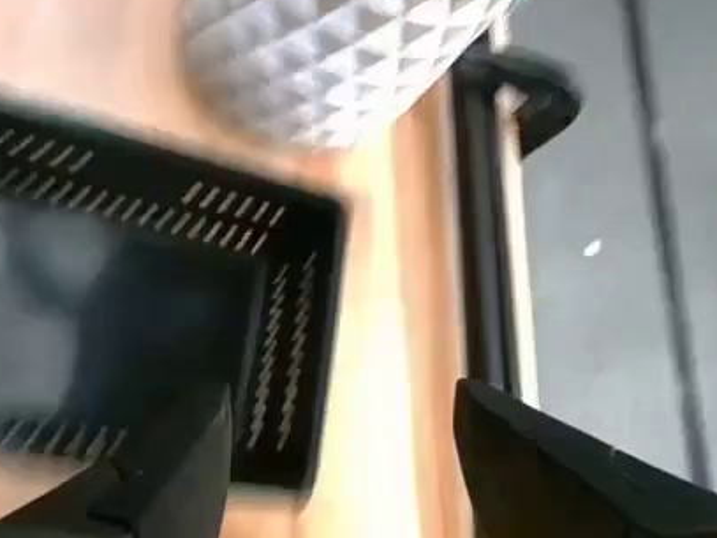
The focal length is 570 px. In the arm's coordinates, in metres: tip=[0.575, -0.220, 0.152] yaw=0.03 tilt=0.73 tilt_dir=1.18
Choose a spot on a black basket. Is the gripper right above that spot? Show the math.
Black basket: at (73, 341)
Going straight down, the gripper lands at: (200, 444)
Error right in the picture ≈ -0.054 m
Error up in the picture ≈ 0.039 m
Picture right, in the arm's axes = (cos(yaw), sin(yaw)) = (cos(0.03), sin(0.03)) = (1.000, 0.030)
Picture up, in the arm's axes = (-sin(yaw), cos(yaw)) = (-0.030, 1.000)
Move = error right × picture right + error up × picture up = -0.054 × (1.000, 0.030) + 0.039 × (-0.030, 1.000) = (-0.055, 0.037) m
Goal = tip + move = (0.575, -0.220) + (-0.055, 0.037) = (0.520, -0.183) m
Length of the move = √((-0.055)² + 0.037²) = 0.066 m
Lined up (within 0.02 m)? 0.066 ≥ 0.02, so no
